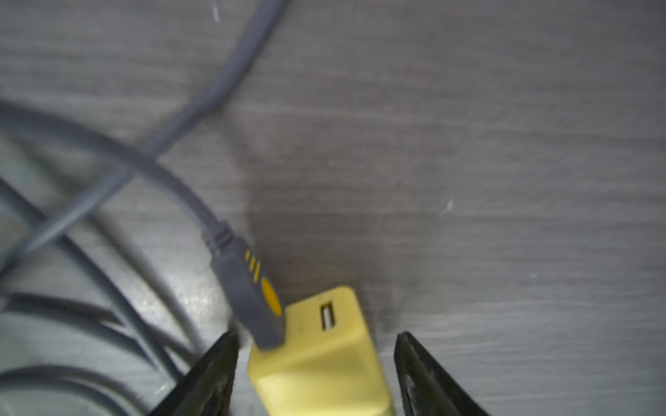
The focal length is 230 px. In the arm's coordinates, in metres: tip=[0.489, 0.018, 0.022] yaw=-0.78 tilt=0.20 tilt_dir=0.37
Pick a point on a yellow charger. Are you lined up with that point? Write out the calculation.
Yellow charger: pixel (320, 376)
Where the gripper would land: (322, 342)
Error right in the picture ≈ -0.002 m
Error up in the picture ≈ 0.006 m (measured in the arm's xy plane; from this camera angle, the point appears below the landing spot)
Picture right, in the arm's axes = (cos(yaw), sin(yaw)) = (cos(-0.78), sin(-0.78)) = (0.711, -0.703)
Picture up, in the arm's axes = (-sin(yaw), cos(yaw)) = (0.703, 0.711)
Move = error right × picture right + error up × picture up = -0.002 × (0.711, -0.703) + 0.006 × (0.703, 0.711) = (0.003, 0.006) m
Target = tip + move = (0.489, 0.018) + (0.003, 0.006) = (0.492, 0.024) m
Distance to move = √(0.003² + 0.006²) = 0.007 m
Lined up (within 0.02 m)? 0.007 < 0.02, so yes
